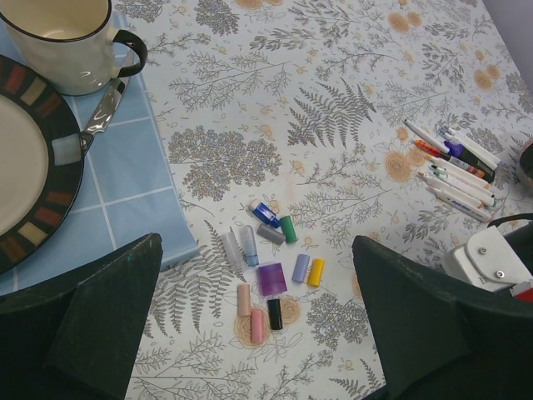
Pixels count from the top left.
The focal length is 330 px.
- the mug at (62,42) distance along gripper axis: 19cm
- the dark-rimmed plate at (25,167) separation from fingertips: 26cm
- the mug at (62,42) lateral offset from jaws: left: 16cm
